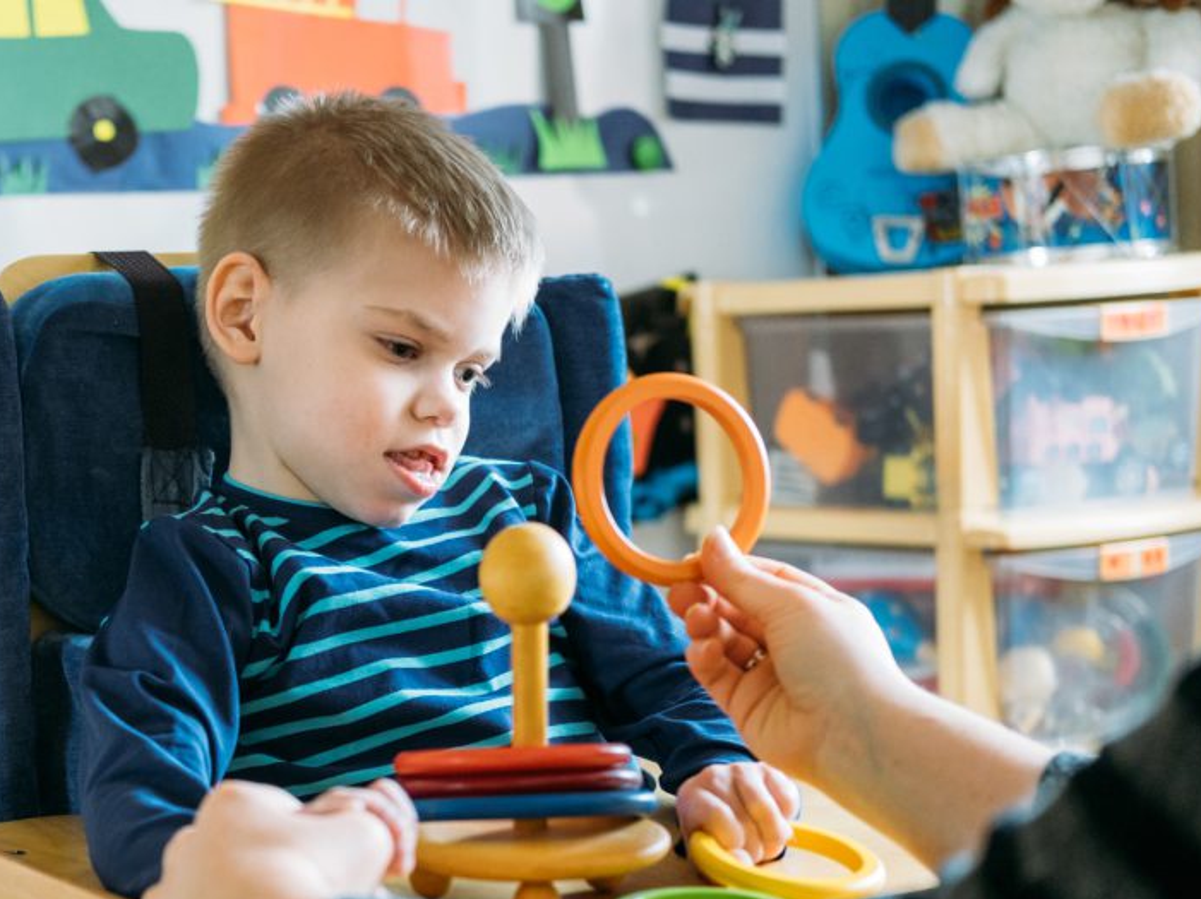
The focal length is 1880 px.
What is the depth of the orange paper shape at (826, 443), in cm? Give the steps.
Edge pixels: (780, 401), (858, 471)
Actual span: about 14.1 cm
Span in the image = sqrt((858 - 780)^2 + (471 - 401)^2) = 105 px
Depth = focal length * actual span / span in the image = 1880 * 14.1 / 105 = 252.5 cm
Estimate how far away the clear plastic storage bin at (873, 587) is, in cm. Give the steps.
Edge pixels: (760, 541), (938, 682)
Actual span: about 30.2 cm
Span in the image = sqrt((938 - 760)^2 + (682 - 541)^2) = 227 px
Depth = focal length * actual span / span in the image = 1880 * 30.2 / 227 = 250.1 cm
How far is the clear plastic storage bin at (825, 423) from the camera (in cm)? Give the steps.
Edge pixels: (745, 403), (933, 403)
Actual span: about 24.9 cm
Span in the image = 933 - 745 = 188 px
Depth = focal length * actual span / span in the image = 1880 * 24.9 / 188 = 249.0 cm
